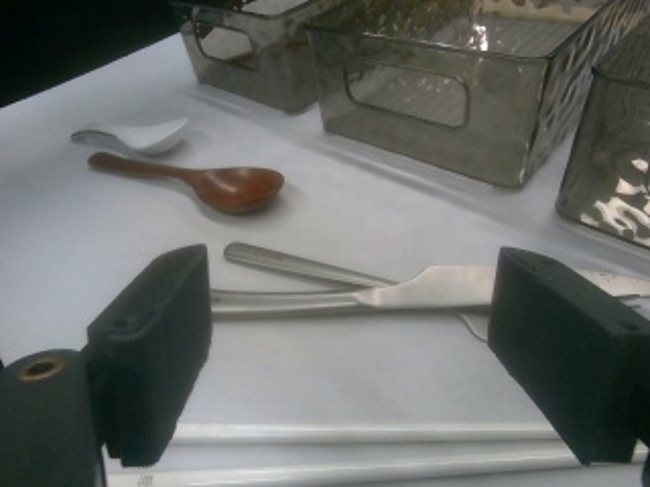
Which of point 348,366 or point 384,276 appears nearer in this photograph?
point 348,366

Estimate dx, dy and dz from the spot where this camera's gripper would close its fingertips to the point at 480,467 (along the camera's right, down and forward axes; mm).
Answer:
(49, 70, 42)

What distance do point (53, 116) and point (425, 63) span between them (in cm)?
37.0

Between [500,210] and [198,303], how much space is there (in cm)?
20.3

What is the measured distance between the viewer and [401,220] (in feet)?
0.827

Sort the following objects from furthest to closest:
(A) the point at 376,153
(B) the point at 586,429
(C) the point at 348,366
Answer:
(A) the point at 376,153 → (C) the point at 348,366 → (B) the point at 586,429

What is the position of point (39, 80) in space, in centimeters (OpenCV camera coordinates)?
(-75.7, -43.4, 113.5)

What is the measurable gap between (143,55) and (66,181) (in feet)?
0.826

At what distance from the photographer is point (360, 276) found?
22.0 centimetres

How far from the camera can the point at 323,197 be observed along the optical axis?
276 mm

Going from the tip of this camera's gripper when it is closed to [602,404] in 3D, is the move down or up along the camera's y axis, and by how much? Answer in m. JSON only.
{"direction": "down", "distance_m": 0.017}

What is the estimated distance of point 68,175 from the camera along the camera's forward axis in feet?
1.111

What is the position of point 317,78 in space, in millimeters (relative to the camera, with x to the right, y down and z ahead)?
(-5, -113, 301)

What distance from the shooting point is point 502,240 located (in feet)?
0.756

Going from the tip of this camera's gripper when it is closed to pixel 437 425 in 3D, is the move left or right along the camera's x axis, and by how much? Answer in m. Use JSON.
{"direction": "right", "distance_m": 0.038}

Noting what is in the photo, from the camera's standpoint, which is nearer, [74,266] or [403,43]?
[403,43]

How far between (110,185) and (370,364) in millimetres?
240

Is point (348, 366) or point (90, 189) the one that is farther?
point (90, 189)

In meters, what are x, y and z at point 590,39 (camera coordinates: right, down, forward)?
(0.137, -0.106, 0.233)

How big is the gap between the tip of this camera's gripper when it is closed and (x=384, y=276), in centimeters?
11.4

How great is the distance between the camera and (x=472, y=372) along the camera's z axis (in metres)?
0.181

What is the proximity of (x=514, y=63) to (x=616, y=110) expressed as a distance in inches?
1.95

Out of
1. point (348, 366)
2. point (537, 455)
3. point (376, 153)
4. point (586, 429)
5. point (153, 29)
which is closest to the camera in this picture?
point (586, 429)

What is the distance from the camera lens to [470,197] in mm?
257

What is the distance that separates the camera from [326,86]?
30.1cm

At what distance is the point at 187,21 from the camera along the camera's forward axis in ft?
1.250

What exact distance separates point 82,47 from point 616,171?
1359mm
